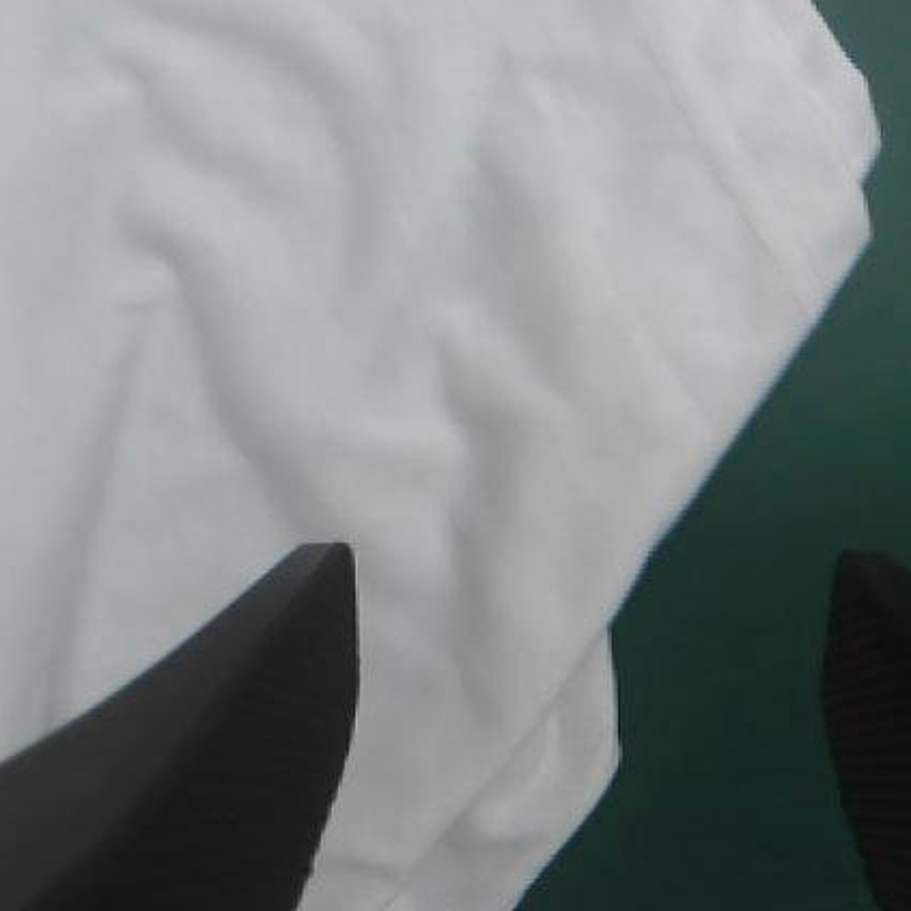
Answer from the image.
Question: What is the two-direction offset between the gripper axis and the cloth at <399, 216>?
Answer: 1.5 inches to the left / 0.8 inches up.

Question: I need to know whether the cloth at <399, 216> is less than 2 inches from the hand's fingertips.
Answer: No.

